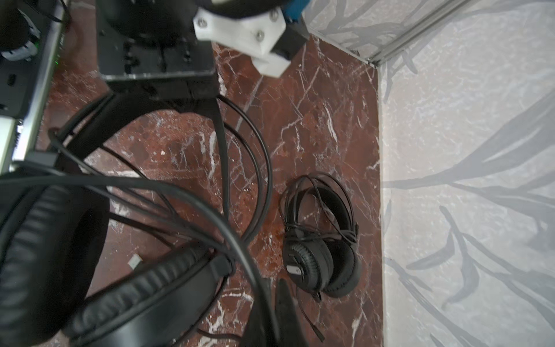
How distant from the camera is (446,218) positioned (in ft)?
1.495

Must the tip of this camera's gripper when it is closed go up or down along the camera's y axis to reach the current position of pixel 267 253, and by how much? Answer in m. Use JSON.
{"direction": "down", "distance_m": 0.097}

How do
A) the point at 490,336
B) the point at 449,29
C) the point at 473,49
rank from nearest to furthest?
the point at 490,336
the point at 473,49
the point at 449,29

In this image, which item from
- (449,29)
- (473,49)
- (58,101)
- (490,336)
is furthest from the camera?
(449,29)

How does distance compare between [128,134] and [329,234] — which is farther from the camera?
[329,234]

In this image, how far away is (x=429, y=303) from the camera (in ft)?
1.525

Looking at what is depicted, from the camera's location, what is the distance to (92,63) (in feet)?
0.982

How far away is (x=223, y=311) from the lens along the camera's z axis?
13.54 inches

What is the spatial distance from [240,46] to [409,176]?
57.3 cm

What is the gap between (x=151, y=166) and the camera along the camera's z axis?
12.57 inches

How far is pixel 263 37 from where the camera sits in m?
0.155

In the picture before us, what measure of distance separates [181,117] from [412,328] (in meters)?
0.700

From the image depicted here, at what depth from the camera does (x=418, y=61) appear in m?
0.551

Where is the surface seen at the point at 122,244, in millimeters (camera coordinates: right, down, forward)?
(-221, 97, 292)

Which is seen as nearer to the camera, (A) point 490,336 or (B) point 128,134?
(B) point 128,134

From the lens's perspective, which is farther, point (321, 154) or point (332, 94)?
point (332, 94)

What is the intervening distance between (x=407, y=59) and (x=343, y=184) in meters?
0.415

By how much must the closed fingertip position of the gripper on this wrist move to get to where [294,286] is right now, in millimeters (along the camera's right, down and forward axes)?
(52, 169, 316)

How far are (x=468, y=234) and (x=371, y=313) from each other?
0.282 metres

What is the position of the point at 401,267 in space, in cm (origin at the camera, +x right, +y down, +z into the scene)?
(35.4, 23.5, 52.8)

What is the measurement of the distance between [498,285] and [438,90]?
41.8 cm

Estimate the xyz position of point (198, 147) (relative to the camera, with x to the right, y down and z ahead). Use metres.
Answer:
(-0.130, -0.047, 0.354)

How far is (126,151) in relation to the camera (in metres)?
0.306

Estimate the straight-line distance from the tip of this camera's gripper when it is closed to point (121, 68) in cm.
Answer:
13.7

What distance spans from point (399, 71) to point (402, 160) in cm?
26.0

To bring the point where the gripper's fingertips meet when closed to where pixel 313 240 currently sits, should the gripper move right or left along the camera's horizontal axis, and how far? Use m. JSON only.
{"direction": "right", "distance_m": 0.077}

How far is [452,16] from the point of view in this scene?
48.8 cm
